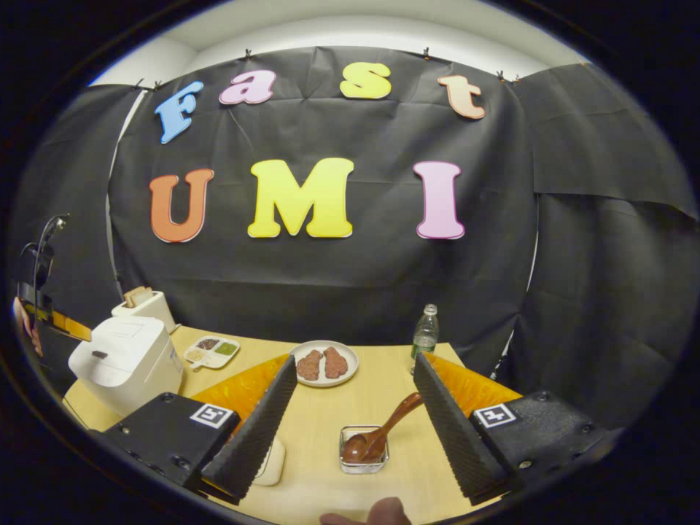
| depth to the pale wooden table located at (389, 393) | 0.490 meters |
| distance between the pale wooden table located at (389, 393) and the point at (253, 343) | 0.475 meters |
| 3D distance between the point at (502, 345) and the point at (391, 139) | 1.119 meters |
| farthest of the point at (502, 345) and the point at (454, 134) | The point at (502, 345) |
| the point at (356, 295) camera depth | 0.813 meters |
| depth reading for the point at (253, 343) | 0.695 meters |
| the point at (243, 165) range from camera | 0.726 meters |
